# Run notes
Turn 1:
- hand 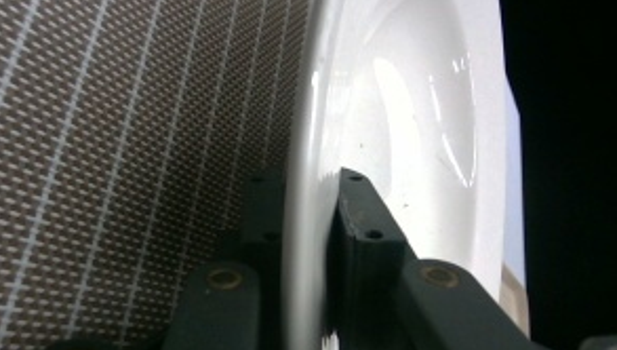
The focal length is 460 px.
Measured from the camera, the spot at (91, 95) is 9.0 cm away.
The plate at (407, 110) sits 19.3 cm from the camera.
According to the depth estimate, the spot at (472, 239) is 21.5 cm from the camera.
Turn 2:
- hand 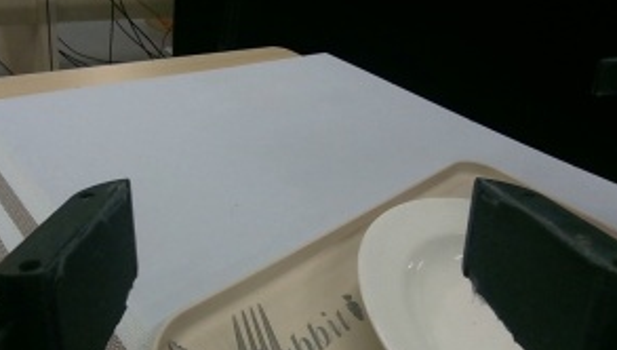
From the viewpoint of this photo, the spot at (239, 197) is 35.2 cm away.
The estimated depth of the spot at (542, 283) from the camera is 8.0 cm.
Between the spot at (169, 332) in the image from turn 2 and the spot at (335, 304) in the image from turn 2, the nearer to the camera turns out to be the spot at (169, 332) in the image from turn 2.
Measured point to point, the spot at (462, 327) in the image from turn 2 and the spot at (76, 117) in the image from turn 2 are 35.3 cm apart.
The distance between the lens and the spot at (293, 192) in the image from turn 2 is 37.4 cm.
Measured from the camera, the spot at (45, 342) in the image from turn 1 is 7.8 cm away.
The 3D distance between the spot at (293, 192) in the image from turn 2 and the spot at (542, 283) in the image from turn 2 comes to 29.8 cm.
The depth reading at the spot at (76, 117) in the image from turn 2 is 39.6 cm.
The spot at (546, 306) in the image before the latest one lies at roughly 103.4 cm from the camera.
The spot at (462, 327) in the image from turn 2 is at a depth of 28.8 cm.
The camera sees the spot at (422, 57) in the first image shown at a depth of 18.6 cm.
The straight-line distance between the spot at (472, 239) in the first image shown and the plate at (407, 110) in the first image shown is 6.8 cm.
